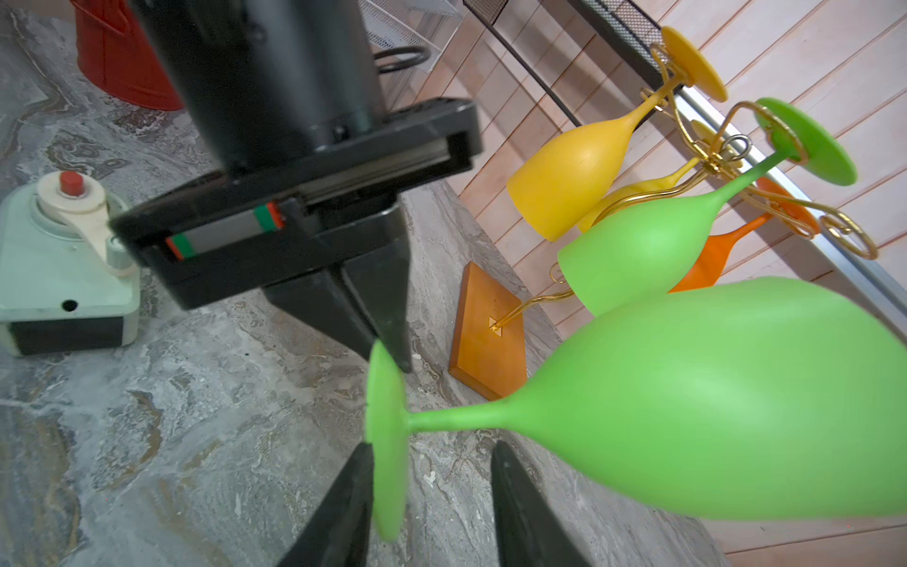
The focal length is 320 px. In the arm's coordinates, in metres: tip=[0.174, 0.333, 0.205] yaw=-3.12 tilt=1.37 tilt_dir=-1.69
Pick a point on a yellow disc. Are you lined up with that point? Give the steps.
Yellow disc: at (681, 50)
Spot straight below the gripper: (390, 491)
Offset right in the picture ~ 0.118 m
Offset up in the picture ~ 0.253 m
Picture right, in the arm's axes = (cos(yaw), sin(yaw)) = (cos(-3.12), sin(-3.12)) = (-1.000, -0.022)
Picture up, in the arm's axes = (-sin(yaw), cos(yaw)) = (0.022, -1.000)
Move = offset right * picture right + offset up * picture up = 0.118 * (-1.000, -0.022) + 0.253 * (0.022, -1.000) = (-0.112, -0.256) m
New position = tip + move = (0.174, 0.333) + (-0.112, -0.256) = (0.062, 0.077) m
Distance to move = sqrt((-0.112)**2 + (-0.256)**2) = 0.279 m
Lined up (within 0.02 m)? 0.279 >= 0.02, so no
